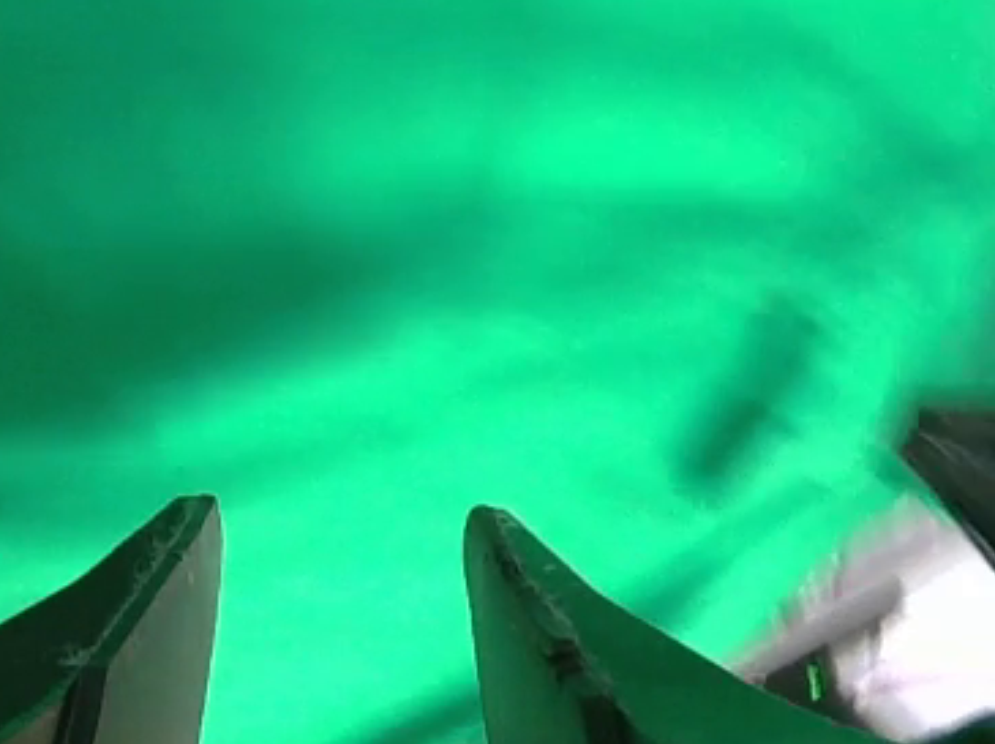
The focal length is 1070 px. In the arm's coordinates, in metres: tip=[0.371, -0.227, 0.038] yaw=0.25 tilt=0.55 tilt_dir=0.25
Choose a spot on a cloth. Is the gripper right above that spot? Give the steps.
Cloth: pixel (20, 132)
Where the gripper would land: (263, 414)
Offset right in the image: about -0.024 m
Offset up in the image: about 0.061 m
Image right, in the arm's axes = (cos(yaw), sin(yaw)) = (cos(0.25), sin(0.25)) = (0.969, 0.247)
Image up, in the arm's axes = (-sin(yaw), cos(yaw)) = (-0.247, 0.969)
Move = offset right * image right + offset up * image up = -0.024 * (0.969, 0.247) + 0.061 * (-0.247, 0.969) = (-0.038, 0.053) m
Target = tip + move = (0.371, -0.227) + (-0.038, 0.053) = (0.333, -0.174) m
Distance to move = sqrt((-0.038)^2 + 0.053^2) = 0.065 m
Lined up (within 0.02 m)? 0.065 >= 0.02, so no
